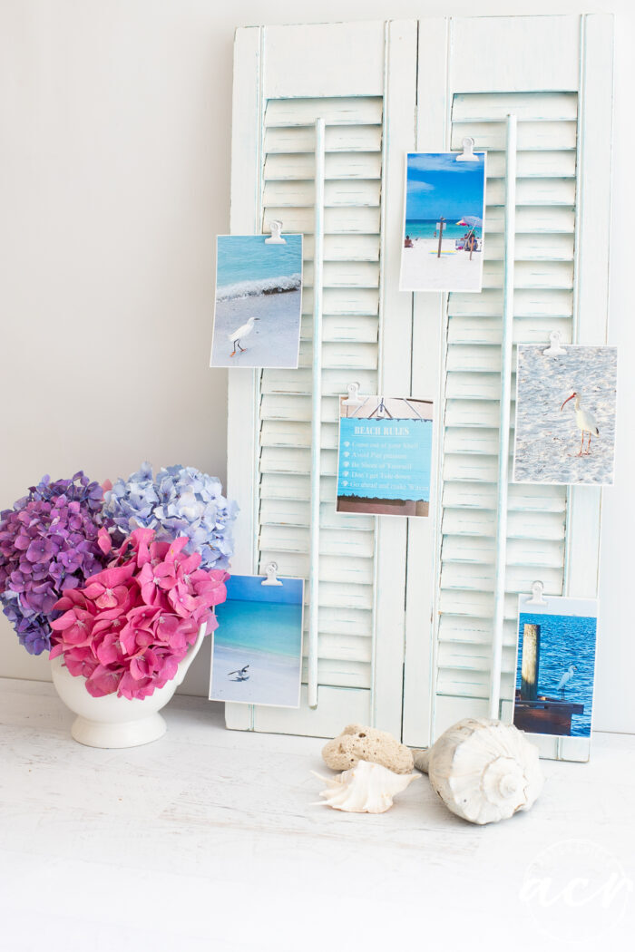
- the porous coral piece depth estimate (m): 1.37
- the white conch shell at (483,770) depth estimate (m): 1.26
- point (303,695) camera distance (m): 1.49
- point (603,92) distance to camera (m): 1.40
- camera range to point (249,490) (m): 1.49
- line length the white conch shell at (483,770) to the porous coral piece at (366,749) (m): 0.15
